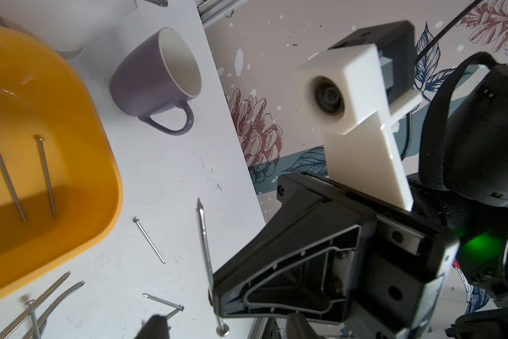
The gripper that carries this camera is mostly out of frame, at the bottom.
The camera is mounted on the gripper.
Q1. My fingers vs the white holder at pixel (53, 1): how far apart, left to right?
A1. left 14.3 centimetres

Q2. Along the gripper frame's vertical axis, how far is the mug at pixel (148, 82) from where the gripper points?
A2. up 5.5 centimetres

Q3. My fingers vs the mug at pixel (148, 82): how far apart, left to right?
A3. left 9.8 centimetres

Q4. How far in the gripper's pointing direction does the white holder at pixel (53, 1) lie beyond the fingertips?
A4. 17.8 centimetres

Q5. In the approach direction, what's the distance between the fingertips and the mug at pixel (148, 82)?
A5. 25.3 centimetres

